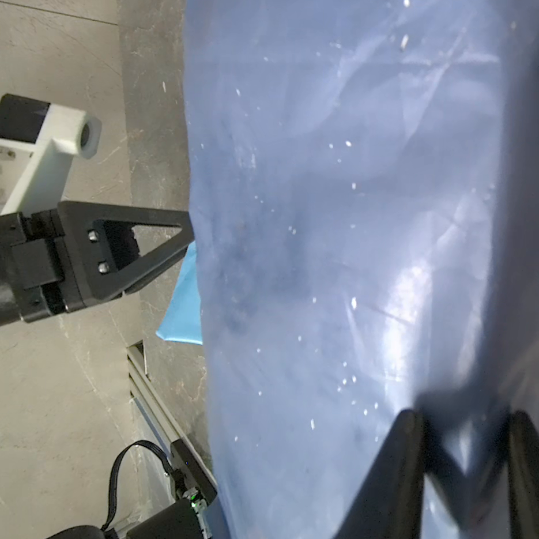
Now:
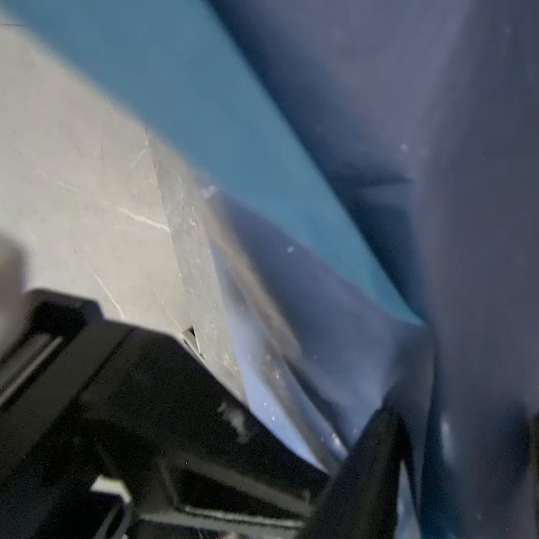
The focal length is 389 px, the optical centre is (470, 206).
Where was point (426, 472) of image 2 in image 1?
moved
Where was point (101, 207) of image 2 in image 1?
hidden
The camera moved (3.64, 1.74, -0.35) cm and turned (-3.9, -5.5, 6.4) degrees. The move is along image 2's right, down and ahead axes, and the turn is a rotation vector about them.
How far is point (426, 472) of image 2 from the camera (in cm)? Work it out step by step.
Match in image 1: it moved, so can't triangulate
Estimated depth ≈ 8.2 cm
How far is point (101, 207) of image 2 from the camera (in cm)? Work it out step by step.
Match in image 1: hidden, so can't triangulate
Estimated depth ≈ 55.4 cm
